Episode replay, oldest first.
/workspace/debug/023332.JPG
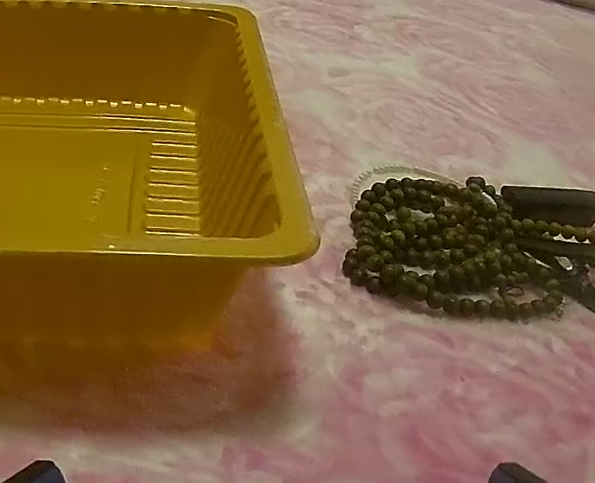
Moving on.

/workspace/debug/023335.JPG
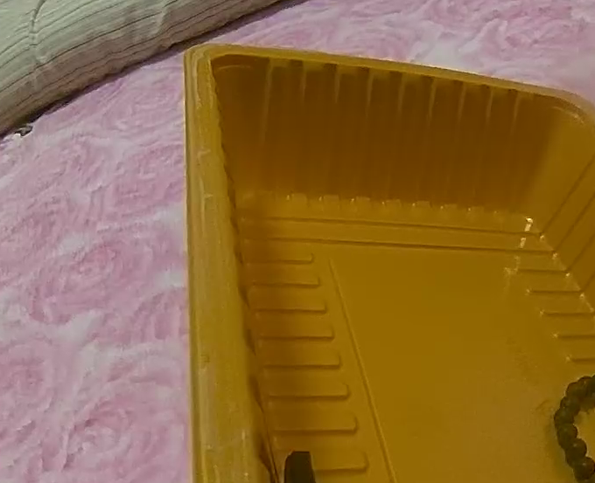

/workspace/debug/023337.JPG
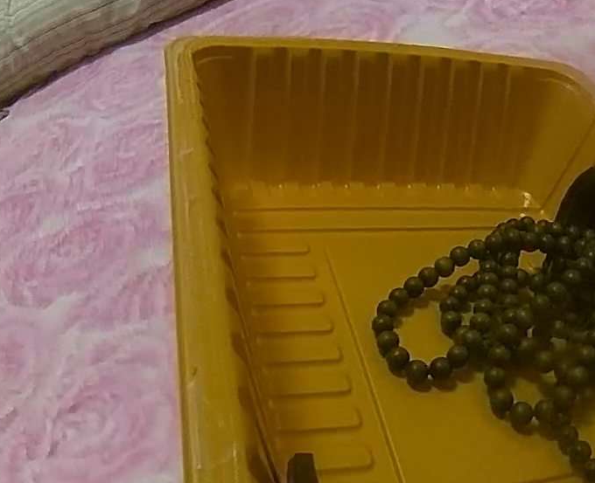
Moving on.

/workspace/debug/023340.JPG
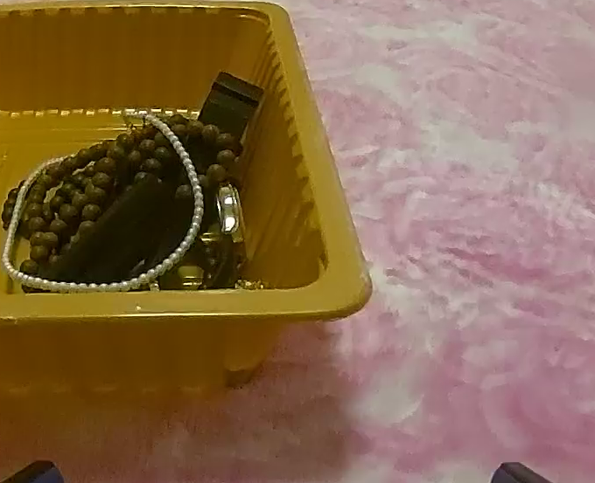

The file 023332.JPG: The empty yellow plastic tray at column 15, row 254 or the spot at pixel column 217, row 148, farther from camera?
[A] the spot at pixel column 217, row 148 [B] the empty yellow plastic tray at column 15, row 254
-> A
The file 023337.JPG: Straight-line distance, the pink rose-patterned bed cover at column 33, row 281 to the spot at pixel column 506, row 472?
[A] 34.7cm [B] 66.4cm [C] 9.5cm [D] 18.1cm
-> A
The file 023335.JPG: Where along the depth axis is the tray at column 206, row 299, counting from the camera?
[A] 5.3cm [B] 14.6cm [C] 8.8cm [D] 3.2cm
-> B
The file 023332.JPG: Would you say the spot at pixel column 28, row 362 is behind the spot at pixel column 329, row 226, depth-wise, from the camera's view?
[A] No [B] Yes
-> A
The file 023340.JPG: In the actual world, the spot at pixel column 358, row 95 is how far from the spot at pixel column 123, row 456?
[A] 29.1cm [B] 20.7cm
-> A
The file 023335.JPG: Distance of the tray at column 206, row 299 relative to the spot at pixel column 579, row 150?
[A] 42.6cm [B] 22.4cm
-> B
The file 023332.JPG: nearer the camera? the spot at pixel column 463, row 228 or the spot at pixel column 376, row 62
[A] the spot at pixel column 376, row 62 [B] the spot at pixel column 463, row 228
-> B
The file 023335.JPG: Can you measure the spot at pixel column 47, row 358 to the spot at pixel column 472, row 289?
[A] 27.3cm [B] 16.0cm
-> A
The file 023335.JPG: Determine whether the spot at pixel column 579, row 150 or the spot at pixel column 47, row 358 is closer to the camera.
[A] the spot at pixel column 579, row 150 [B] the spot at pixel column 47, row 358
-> A
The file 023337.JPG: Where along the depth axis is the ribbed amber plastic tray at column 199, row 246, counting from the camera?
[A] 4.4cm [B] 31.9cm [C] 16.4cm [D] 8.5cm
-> C
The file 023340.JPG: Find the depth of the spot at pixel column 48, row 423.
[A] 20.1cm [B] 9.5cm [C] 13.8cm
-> A
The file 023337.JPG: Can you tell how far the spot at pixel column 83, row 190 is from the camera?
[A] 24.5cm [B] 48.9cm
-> B
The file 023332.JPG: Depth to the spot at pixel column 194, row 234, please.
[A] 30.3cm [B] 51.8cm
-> A
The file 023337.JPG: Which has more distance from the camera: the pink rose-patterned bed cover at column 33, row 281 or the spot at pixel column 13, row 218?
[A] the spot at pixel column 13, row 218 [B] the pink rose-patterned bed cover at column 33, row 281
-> A
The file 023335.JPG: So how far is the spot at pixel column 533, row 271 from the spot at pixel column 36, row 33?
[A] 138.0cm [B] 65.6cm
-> B
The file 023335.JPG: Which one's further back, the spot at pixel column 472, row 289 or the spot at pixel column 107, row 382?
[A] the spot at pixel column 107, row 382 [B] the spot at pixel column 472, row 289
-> A
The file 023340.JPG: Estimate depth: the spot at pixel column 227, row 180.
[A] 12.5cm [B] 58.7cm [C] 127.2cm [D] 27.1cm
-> D
